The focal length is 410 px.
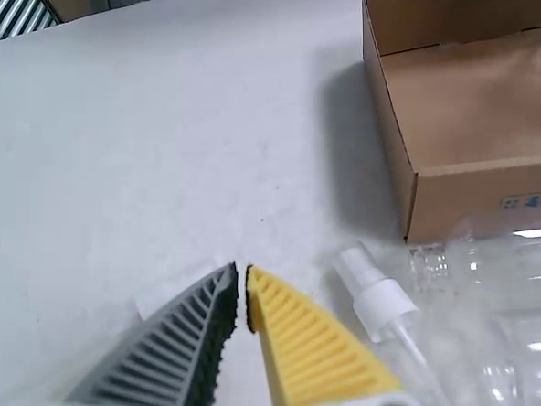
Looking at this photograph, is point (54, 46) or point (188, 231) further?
point (54, 46)

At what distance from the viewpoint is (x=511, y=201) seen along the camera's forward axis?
0.543 feet

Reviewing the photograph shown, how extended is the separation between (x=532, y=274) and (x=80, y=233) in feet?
0.723

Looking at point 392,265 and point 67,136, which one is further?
point 67,136

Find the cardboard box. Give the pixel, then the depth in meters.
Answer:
[456, 205], 0.168 meters

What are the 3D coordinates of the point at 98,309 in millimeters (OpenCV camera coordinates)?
(-85, 53, 203)

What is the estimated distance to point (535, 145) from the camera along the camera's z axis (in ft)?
0.707

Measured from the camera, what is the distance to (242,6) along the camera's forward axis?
32.7 cm

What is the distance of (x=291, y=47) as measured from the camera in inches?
11.43

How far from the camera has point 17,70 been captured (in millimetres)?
330

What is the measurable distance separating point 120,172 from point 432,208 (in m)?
0.178

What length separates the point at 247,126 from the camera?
0.256m

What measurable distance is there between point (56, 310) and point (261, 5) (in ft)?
0.846

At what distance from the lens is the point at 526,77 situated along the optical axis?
0.241 metres

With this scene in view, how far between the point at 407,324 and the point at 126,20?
31.6 cm

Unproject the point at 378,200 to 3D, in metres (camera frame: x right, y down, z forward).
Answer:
(0.055, -0.001, 0.213)

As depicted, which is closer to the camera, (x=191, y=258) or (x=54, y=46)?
(x=191, y=258)

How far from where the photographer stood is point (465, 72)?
0.248 metres
